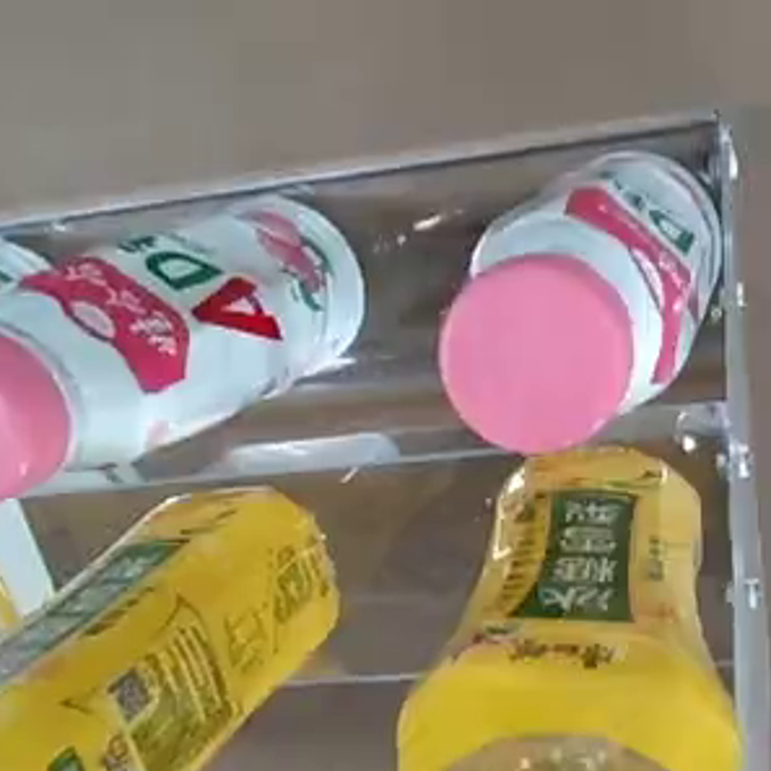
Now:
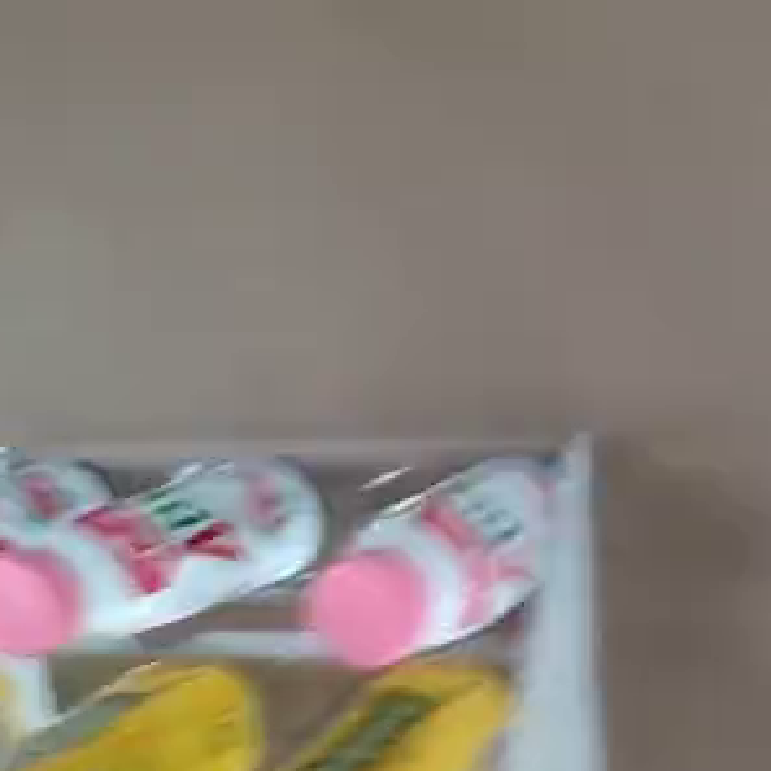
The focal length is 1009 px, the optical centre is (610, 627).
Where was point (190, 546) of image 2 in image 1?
[203, 316]
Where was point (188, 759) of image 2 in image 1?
[253, 625]
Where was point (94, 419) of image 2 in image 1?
[23, 170]
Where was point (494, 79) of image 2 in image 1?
out of view
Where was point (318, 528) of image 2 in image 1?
[360, 291]
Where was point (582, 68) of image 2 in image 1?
out of view
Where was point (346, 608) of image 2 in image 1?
[498, 361]
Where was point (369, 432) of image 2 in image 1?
[415, 140]
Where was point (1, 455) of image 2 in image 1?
out of view
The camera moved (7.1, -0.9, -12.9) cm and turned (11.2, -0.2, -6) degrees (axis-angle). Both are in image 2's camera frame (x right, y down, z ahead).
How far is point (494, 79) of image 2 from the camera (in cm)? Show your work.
In image 1: out of view, so can't triangulate
Depth ≈ 47.5 cm
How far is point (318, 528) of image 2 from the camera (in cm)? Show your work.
In image 1: (360, 291)
Lens distortion: small
Corrected for the turn = (360, 291) rotated by (-11.2, 0.2, 6) degrees = (400, 477)
Disparity in x = 400 − 318 = 82 px
Pixels from centre = 400 − 610 = -210 px
Depth = (focal length × move right − pixels from centre × move ahead) / disparity = (1009 × 7.1 − (-210) × (-12.9)) / 82 = (7163.9 − 2709) / 82 = 4454.9 / 82 = 54.3 cm
